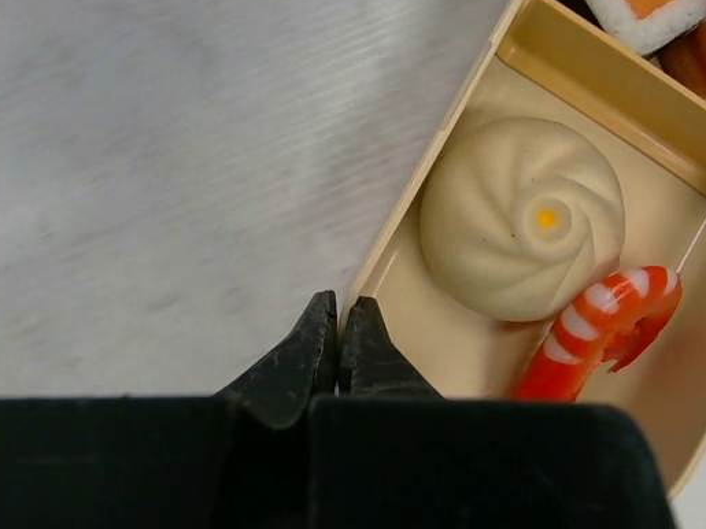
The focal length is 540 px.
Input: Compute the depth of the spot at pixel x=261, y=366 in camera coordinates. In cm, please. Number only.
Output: 9.5
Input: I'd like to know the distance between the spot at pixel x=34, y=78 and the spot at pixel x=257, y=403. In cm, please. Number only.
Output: 14.5
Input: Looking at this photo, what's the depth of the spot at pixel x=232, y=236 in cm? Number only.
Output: 18.0
